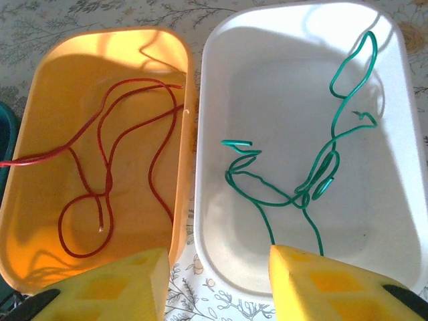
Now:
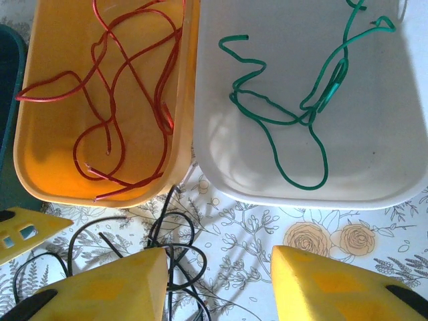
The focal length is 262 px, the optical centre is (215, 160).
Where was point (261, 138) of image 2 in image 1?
[256, 218]
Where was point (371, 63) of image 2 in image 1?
[356, 148]
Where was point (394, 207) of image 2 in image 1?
hidden
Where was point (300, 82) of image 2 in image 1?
[292, 163]
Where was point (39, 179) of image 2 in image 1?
[21, 266]
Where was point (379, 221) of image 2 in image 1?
hidden
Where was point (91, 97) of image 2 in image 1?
[81, 168]
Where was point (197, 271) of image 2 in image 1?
out of view
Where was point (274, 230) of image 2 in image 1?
[272, 314]
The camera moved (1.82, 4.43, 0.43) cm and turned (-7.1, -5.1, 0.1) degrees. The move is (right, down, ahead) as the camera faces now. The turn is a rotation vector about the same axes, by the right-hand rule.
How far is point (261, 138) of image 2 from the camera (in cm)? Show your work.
In image 1: (256, 218)
Lens distortion: small
With the camera's turn undone = (256, 218) rotated by (7.1, 5.1, -0.1) degrees = (279, 185)
Shift in y = 185 - 138 = 47 px
Pixels from centre = 185 - 160 = 25 px
Depth = (focal length * move down - pixels from centre * move ahead) / shift = (262 * 4.43 - 25 * 0.43) / 47 = (1160.66 - 10.75) / 47 = 1149.91 / 47 = 24.5 cm
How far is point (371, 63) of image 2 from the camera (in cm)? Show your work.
In image 1: (356, 148)
Lens distortion: small
With the camera's turn undone = (356, 148) rotated by (7.1, 5.1, -0.1) degrees = (390, 113)
Shift in y = 113 - 63 = 50 px
Pixels from centre = 113 - 160 = -47 px
Depth = (focal length * move down - pixels from centre * move ahead) / shift = (262 * 4.43 - (-47) * 0.43) / 50 = (1160.66 - (-20.21)) / 50 = 1180.87 / 50 = 23.6 cm
